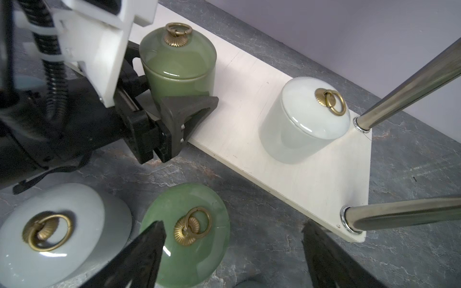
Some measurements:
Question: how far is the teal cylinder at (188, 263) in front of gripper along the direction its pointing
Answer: 1.2 centimetres

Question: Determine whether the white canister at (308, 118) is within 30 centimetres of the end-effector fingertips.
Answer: yes

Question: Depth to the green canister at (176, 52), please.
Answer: 14.0 centimetres

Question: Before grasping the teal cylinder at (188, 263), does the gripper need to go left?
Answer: yes

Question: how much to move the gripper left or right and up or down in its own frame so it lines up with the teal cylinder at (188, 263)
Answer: 3.6 centimetres to the left, then 5.4 centimetres down

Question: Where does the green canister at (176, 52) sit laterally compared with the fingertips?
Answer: 4.9 centimetres to the left

